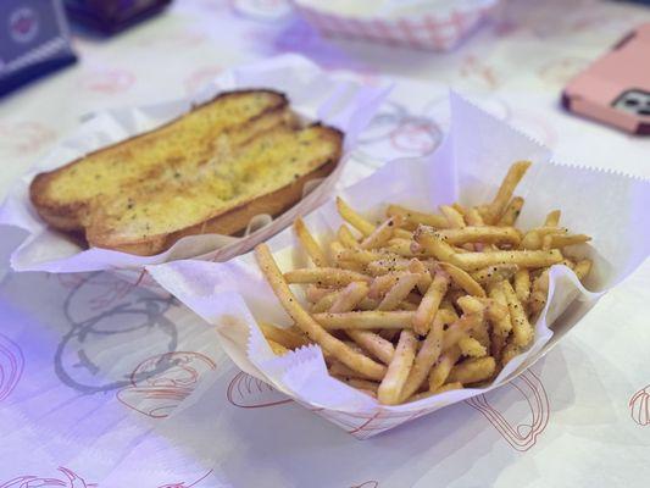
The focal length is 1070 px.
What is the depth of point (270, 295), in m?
0.498
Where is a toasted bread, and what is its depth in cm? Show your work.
Pixel: (189, 176)
Endpoints: (40, 215), (340, 134)
Span in the image = √((340 − 40)² + (215 − 134)²) = 311 px
True span ≈ 17.0 cm
Depth = focal length × true span ÷ span in the image = 1070 × 17.0 ÷ 311 = 58.5 cm
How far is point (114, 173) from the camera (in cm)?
59.9
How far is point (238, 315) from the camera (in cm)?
46.2
